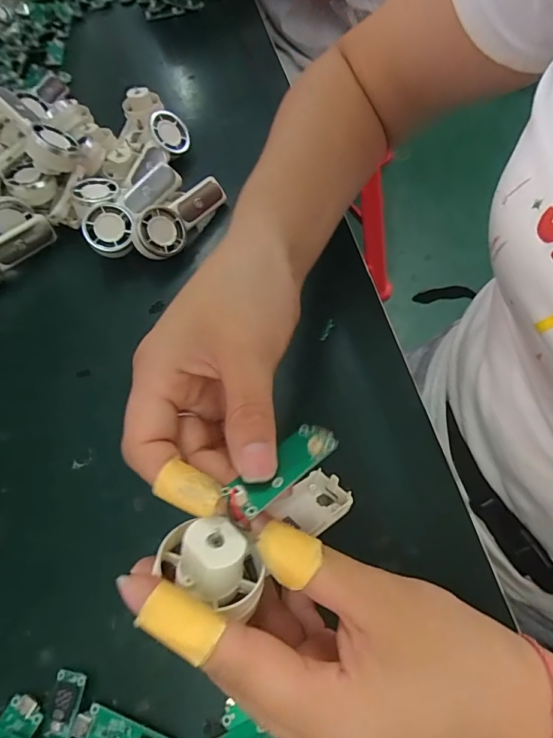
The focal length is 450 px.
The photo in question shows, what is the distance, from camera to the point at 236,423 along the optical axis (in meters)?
0.175

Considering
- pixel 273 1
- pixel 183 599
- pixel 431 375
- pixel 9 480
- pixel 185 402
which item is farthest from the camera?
pixel 273 1

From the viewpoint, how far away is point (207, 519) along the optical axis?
6.45 inches

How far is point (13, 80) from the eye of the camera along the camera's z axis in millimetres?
539

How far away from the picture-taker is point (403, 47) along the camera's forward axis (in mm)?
293

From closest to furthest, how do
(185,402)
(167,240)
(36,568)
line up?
(185,402) < (36,568) < (167,240)

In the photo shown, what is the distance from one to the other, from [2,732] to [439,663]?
21.2 cm

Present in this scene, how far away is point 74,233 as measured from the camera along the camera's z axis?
401 millimetres

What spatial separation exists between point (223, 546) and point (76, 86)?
59.2 centimetres

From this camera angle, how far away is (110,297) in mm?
373

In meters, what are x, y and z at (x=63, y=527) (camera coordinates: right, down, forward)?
(-0.127, 0.094, 0.275)

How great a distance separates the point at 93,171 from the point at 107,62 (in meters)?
0.306

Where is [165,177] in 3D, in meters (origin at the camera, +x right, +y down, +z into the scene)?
(-0.092, -0.160, 0.379)

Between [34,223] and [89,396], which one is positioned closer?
[89,396]

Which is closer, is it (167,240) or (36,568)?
(36,568)

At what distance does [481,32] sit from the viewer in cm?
22.5

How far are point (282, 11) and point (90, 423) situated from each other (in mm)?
656

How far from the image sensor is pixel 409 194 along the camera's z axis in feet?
4.030

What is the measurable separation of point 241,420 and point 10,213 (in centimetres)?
32.6

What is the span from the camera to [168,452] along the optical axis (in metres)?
0.172

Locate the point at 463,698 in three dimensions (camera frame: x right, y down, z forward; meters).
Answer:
(0.060, 0.106, 0.147)

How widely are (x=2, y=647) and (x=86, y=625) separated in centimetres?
4.5
